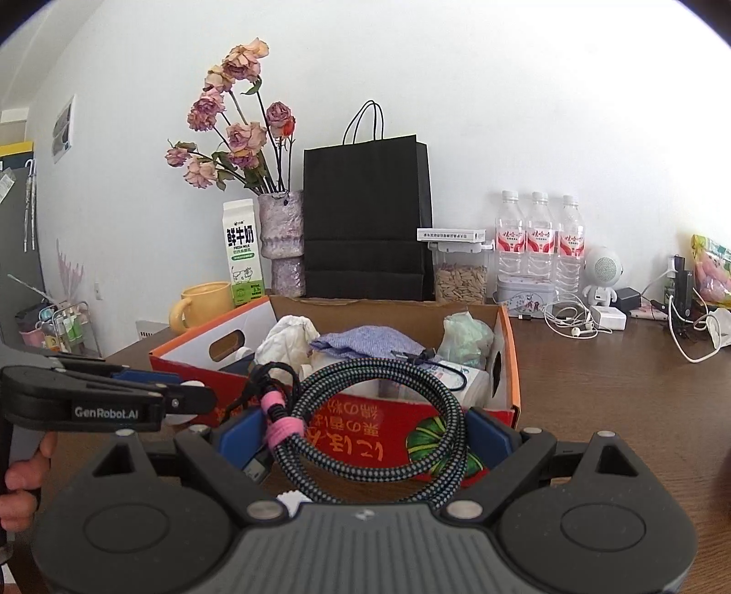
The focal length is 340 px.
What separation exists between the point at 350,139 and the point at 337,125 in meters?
0.053

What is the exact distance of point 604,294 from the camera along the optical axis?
544 mm

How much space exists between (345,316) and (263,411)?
12.80 inches

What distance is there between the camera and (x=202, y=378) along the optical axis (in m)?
0.257

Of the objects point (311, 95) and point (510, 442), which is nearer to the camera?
point (510, 442)

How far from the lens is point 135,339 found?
125.7 cm

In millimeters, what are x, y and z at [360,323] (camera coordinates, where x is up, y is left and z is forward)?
(8, 7, 442)

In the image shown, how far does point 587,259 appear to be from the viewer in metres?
0.544

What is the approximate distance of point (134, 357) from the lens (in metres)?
0.458

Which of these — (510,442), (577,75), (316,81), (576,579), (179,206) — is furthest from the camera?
(179,206)

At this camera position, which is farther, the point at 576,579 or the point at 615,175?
the point at 615,175

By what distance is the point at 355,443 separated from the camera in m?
0.227

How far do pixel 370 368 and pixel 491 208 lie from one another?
0.594 metres

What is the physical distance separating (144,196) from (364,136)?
34.18 inches

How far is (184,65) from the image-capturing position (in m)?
0.747

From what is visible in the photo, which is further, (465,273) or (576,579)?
(465,273)

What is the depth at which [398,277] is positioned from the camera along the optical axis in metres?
0.630

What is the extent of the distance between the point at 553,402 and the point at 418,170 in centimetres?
44.4

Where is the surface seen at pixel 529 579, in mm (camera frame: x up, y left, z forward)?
(-37, -24, 36)

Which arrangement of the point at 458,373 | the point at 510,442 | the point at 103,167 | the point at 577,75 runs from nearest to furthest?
1. the point at 510,442
2. the point at 458,373
3. the point at 577,75
4. the point at 103,167

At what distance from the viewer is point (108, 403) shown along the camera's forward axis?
11.0 centimetres

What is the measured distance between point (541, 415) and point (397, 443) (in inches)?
6.34

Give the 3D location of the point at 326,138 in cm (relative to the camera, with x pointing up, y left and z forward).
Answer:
(44.2, 9.1, 69.2)
